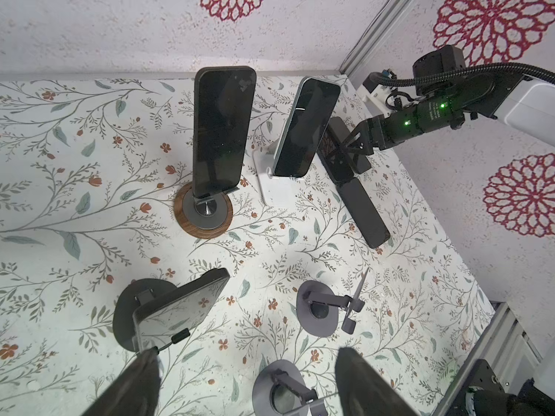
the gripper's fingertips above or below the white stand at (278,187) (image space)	below
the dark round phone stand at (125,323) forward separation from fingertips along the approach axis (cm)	15.7
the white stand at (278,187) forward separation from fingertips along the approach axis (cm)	38.1
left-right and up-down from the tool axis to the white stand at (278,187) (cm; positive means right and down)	(5.6, 7.0)
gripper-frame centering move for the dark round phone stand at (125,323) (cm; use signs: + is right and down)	(-14.8, 15.1)
